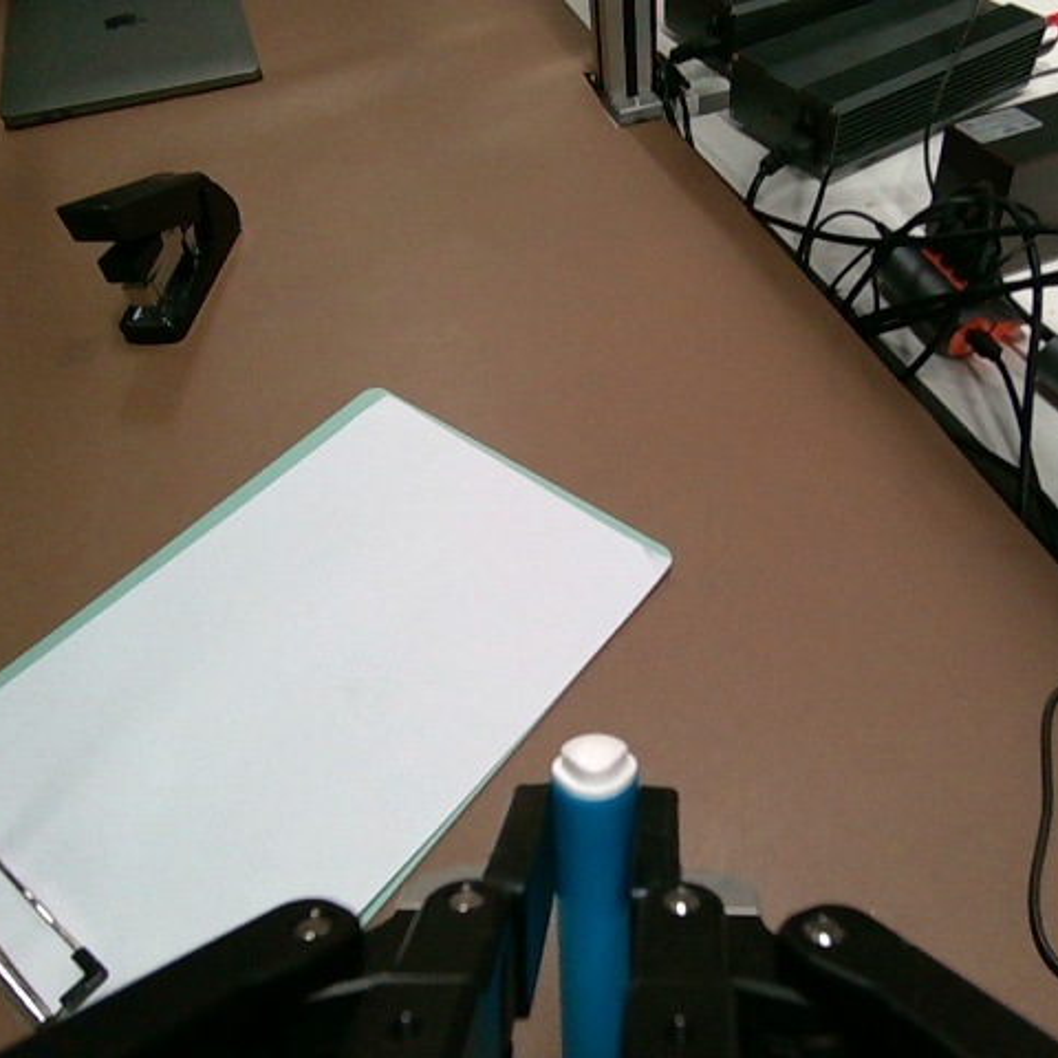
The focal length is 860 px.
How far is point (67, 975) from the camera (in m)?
0.313
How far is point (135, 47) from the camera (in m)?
0.785
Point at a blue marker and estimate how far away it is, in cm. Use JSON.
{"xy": [594, 770], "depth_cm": 14.3}
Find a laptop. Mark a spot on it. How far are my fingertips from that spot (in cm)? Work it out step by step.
Where the fingertips would meet: at (599, 843), depth: about 16.4 cm
Laptop: at (80, 56), depth: about 77.5 cm
Ahead = object depth - fingertip depth = 77.5 - 16.4 = 61.1 cm
Right of the fingertips: about -51.6 cm
Down from the fingertips: about -49.7 cm
Distance = sqrt(ahead^2 + right^2 + down^2) = sqrt(61.1^2 + (-51.6)^2 + (-49.7)^2) = 94.2 cm
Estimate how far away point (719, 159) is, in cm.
67.4
